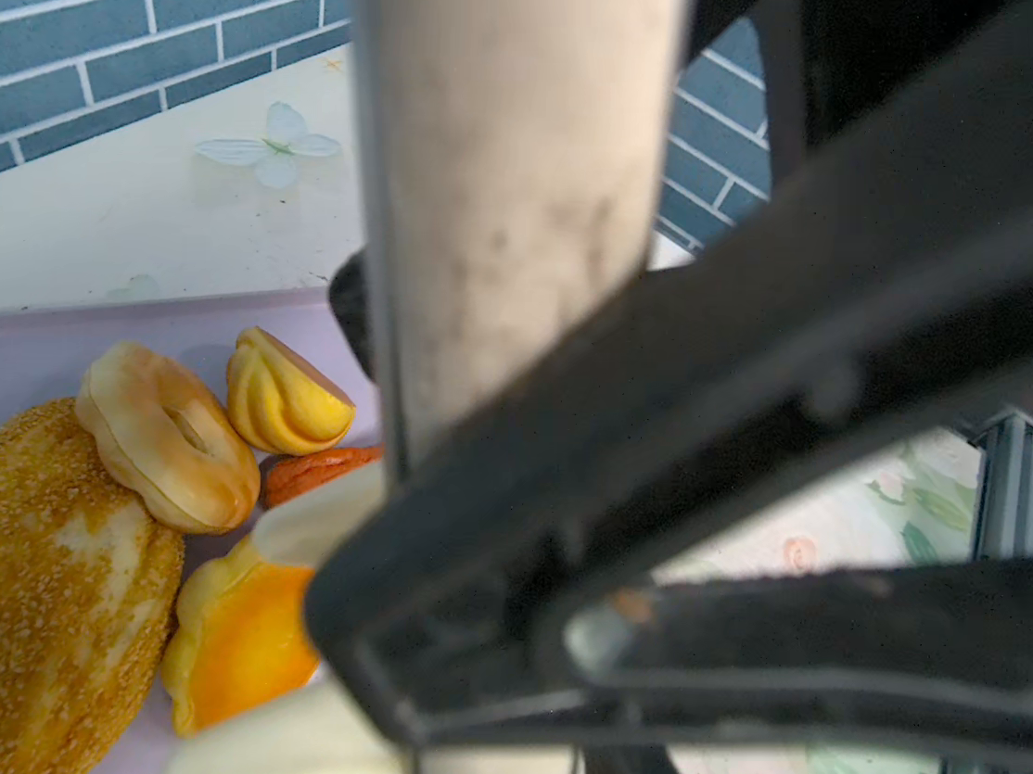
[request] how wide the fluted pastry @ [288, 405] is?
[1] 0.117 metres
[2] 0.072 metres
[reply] 2
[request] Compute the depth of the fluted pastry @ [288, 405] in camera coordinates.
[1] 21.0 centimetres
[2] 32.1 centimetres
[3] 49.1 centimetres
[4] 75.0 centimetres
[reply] 2
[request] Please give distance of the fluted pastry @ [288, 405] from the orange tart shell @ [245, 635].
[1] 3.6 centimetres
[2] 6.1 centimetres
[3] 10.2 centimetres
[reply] 3
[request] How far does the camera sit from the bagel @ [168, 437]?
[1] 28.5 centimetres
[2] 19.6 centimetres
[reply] 1
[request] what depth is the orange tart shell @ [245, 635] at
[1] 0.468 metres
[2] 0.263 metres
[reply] 2
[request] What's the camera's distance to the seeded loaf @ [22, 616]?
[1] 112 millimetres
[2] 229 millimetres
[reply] 2
